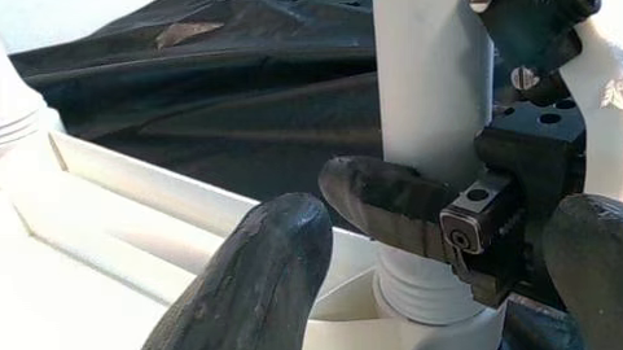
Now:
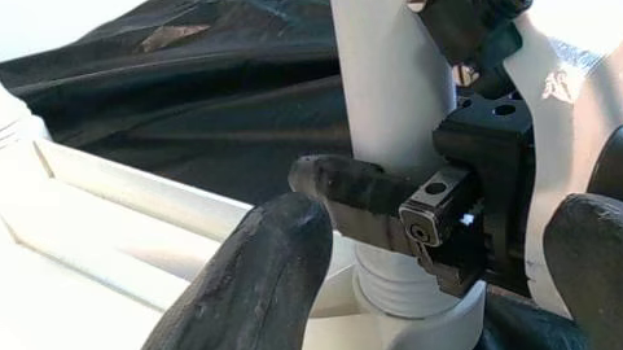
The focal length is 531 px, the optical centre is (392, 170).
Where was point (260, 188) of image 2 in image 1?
[274, 188]
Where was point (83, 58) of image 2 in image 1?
[97, 52]
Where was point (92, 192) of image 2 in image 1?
[106, 186]
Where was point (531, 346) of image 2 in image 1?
out of view
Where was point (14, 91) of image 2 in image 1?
[31, 82]
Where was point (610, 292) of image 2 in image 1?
on the gripper
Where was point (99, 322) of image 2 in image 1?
[111, 317]
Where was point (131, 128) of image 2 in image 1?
[144, 124]
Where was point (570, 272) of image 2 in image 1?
on the gripper
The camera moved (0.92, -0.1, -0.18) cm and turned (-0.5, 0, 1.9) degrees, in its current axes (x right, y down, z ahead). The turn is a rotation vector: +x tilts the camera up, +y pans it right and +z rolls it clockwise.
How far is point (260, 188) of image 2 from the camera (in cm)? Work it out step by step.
Match in image 1: (274, 188)
Lens distortion: small
Corrected for the turn = (274, 188) rotated by (0.5, 0, -1.9) degrees = (275, 187)
Disparity in x = 275 − 260 = 15 px
Pixels from centre = 275 − 392 = -117 px
Depth = (focal length × move right − pixels from centre × move ahead) / disparity = (531 × 0.92 − (-117) × (-0.18)) / 15 = (488.52 − 21.06) / 15 = 467.46 / 15 = 31.2 cm
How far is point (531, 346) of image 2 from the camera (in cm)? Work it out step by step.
Match in image 1: out of view, so can't triangulate
Estimated depth ≈ 21.3 cm
